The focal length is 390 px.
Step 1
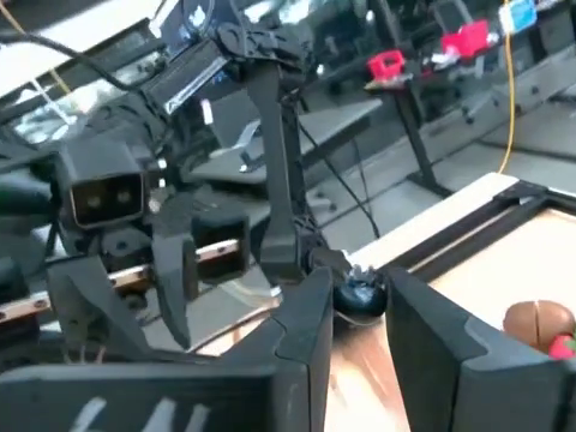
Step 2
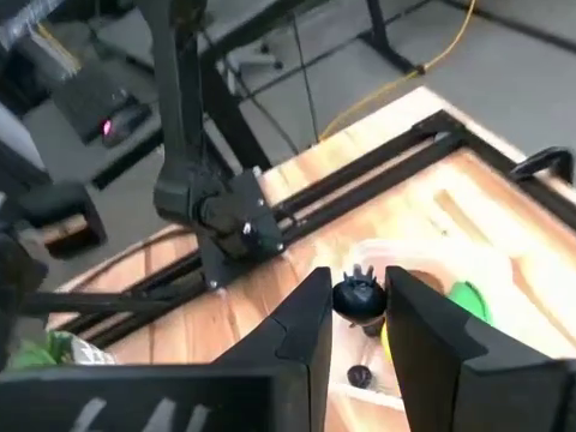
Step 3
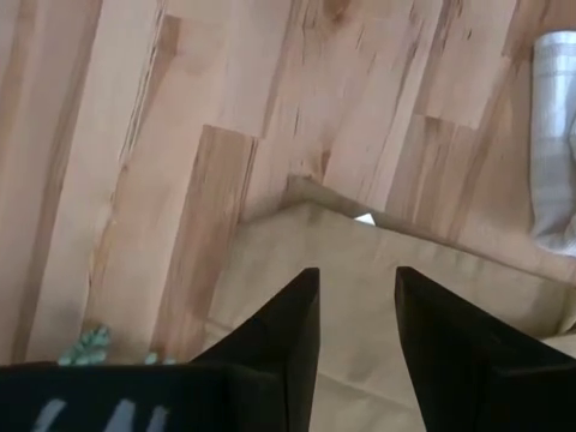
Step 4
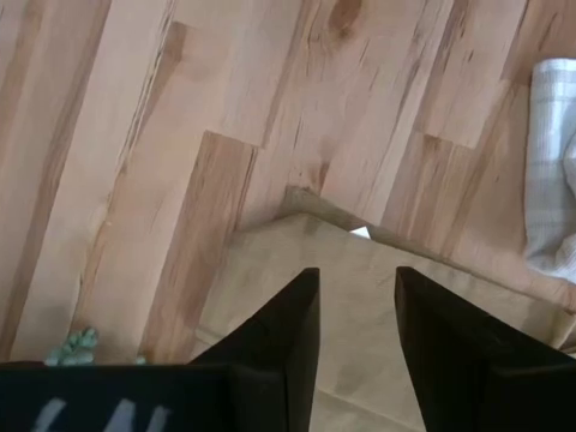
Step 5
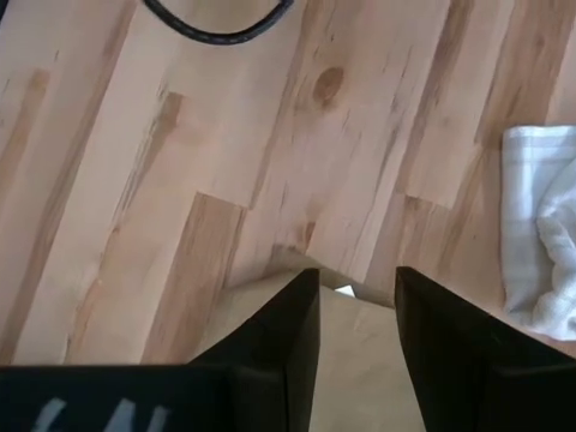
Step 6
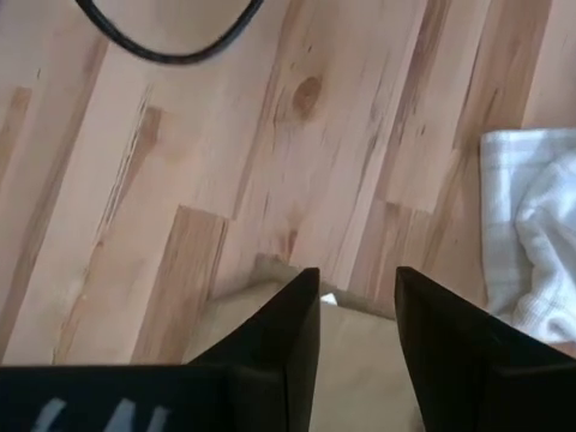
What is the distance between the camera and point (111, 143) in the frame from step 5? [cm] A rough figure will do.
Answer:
approx. 29cm
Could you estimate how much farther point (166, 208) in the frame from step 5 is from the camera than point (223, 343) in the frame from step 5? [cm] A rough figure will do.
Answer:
approx. 22cm
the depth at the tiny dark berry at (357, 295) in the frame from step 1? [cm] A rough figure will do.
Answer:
approx. 10cm
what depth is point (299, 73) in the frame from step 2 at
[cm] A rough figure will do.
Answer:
approx. 272cm
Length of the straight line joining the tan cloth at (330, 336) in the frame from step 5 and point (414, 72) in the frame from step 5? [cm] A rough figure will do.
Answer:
approx. 19cm
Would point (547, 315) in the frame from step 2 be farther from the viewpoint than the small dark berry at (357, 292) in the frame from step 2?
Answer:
yes
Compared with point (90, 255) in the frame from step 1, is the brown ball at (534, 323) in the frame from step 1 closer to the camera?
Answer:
no
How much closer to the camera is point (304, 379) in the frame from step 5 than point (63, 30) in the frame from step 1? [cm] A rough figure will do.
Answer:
279cm
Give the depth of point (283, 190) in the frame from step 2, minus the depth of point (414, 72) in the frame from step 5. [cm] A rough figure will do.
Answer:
38cm
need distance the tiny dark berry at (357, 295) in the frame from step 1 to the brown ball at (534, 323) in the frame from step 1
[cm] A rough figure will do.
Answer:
approx. 35cm
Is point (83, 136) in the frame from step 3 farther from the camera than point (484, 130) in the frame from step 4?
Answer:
yes
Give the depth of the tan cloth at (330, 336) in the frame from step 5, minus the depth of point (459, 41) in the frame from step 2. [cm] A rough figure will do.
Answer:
-193cm
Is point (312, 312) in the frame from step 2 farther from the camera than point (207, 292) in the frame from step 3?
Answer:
no
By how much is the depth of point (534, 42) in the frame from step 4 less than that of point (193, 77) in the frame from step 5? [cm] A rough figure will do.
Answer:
5cm
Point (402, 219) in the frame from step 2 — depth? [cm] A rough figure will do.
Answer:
approx. 52cm
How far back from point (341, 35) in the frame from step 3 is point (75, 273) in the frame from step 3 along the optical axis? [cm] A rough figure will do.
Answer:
approx. 5cm
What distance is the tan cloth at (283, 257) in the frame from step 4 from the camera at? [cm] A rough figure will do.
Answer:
approx. 27cm
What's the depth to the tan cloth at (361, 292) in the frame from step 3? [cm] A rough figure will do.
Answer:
approx. 25cm
